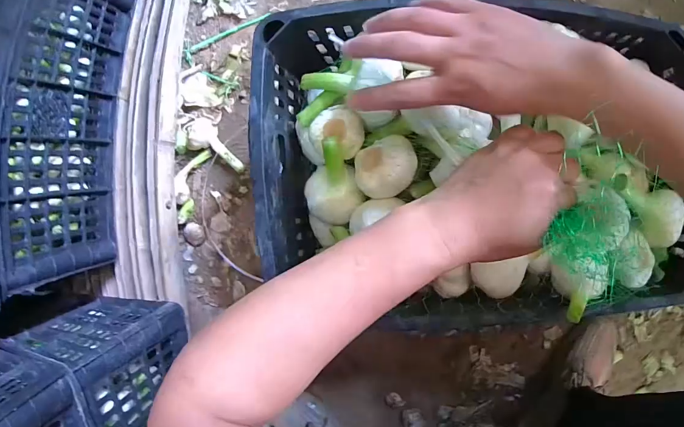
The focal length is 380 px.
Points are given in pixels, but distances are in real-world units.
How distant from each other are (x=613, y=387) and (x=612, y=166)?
0.459 m

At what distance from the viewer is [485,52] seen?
0.195 metres

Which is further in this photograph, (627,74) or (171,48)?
(171,48)

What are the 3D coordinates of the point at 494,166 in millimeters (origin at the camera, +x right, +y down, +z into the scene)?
(92, -31, 217)

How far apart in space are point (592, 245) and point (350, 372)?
0.427m

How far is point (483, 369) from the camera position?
51.6cm

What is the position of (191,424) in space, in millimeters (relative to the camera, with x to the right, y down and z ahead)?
(-88, 107, 169)

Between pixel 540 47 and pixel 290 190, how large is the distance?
26.6 cm

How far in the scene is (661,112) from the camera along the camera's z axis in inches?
5.48

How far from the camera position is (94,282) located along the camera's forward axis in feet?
1.802

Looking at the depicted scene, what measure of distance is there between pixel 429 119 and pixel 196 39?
0.508 metres

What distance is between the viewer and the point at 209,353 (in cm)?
19.4

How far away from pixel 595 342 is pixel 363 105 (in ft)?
1.570

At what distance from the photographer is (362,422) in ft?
1.862

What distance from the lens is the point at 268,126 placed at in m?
0.334

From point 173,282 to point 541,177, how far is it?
50.3 centimetres

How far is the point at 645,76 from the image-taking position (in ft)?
0.472

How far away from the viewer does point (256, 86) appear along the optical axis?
1.059 ft

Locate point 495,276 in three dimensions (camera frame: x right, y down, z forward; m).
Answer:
(0.128, 0.052, 0.293)
